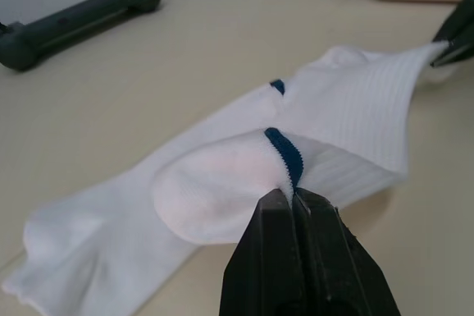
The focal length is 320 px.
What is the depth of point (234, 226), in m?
0.11
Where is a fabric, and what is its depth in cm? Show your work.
Pixel: (103, 245)
Edge pixels: (15, 294), (412, 90)
Span in pixels = √((412 − 15)² + (294 − 90)²) = 446 px
Actual span ≈ 21.7 cm
Distance = focal length × actual span / span in pixels = 320 × 21.7 / 446 = 15.6 cm
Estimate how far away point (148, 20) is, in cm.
45.6
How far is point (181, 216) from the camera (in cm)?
13.0
